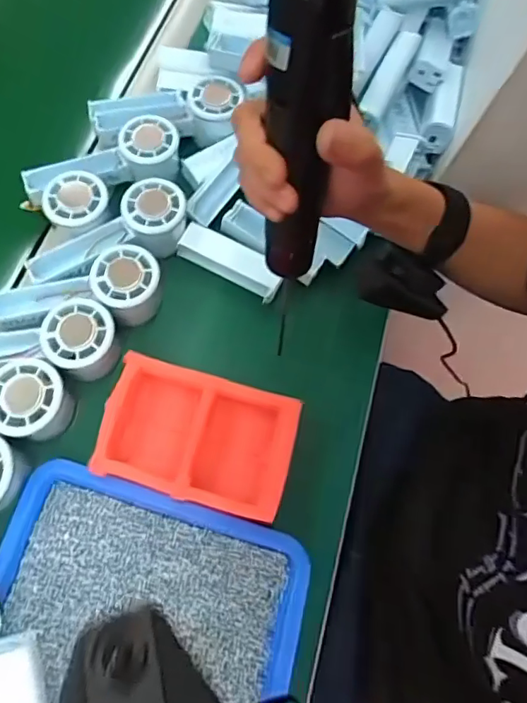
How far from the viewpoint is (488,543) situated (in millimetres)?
474

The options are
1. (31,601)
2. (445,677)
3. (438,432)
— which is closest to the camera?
(31,601)

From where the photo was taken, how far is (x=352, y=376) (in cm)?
50.7

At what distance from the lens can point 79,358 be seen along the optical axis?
1.312 ft

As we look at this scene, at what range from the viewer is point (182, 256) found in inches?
19.33

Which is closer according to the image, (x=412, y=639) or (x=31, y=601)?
(x=31, y=601)

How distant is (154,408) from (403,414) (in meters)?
0.233

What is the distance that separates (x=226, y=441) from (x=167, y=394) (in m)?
0.062

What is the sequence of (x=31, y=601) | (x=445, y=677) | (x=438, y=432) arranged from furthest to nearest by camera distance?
1. (x=438, y=432)
2. (x=445, y=677)
3. (x=31, y=601)

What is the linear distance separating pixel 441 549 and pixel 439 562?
11mm

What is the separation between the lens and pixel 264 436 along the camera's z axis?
1.480 feet

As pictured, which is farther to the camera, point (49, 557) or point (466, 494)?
point (466, 494)

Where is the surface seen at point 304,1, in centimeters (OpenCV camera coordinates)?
(1.7, -14.1, 19.2)

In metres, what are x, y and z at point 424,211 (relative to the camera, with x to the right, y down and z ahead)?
(0.106, -0.096, 0.348)

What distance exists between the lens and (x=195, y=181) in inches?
20.09

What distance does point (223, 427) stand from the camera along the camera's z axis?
444mm

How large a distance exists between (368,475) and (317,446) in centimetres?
4.9

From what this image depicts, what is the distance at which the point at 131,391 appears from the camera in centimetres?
41.9

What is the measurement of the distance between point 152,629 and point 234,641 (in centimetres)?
32.3

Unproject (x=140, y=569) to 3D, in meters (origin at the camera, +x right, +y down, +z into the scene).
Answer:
(-0.094, 0.157, 0.413)

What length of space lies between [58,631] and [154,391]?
17.8cm

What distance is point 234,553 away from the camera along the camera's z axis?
41.8 cm
